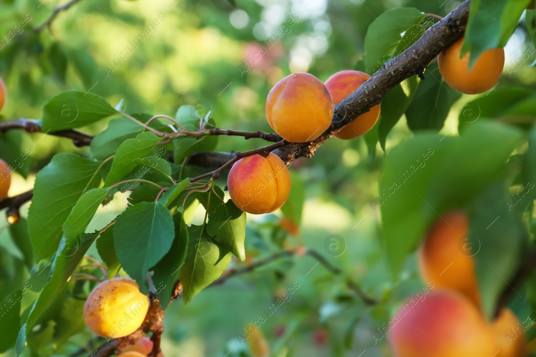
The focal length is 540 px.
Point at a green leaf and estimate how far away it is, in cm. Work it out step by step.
Location: (495, 244)
Opposite edges: (490, 320), (498, 182)
Apparent size = √((498 - 490)² + (320 - 182)²) = 138 px
True size ≈ 6.3 cm
Distance = focal length · true size / apparent size = 540 · 6.3 / 138 = 24.7 cm
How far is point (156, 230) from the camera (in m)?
0.35
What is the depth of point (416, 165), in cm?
25.2
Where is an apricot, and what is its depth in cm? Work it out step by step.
Location: (450, 256)
Opposite edges: (443, 215), (477, 305)
Apparent size = √((477 - 443)² + (305 - 215)²) = 96 px
True size ≈ 4.6 cm
Distance = focal length · true size / apparent size = 540 · 4.6 / 96 = 25.9 cm
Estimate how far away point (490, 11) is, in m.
0.32
